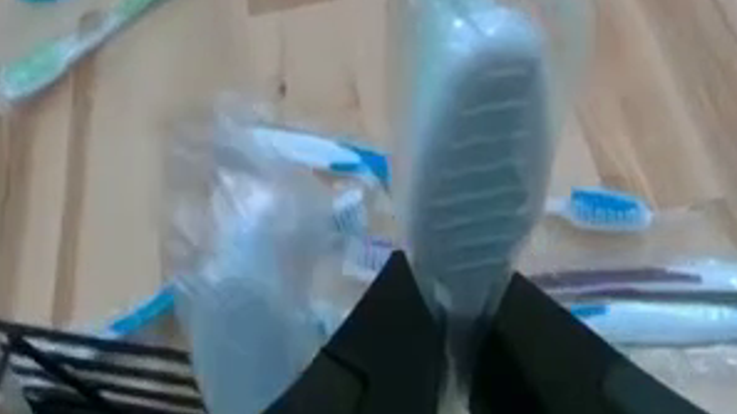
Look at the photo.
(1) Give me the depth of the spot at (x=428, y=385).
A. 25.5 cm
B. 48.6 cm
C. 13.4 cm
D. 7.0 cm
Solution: D.
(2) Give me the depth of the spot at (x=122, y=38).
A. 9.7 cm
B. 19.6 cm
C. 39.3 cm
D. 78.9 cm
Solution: C.
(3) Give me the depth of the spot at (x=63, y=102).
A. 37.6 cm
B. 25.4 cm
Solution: A.
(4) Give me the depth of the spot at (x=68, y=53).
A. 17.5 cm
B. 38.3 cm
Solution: B.
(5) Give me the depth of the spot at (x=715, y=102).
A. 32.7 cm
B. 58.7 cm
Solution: A.
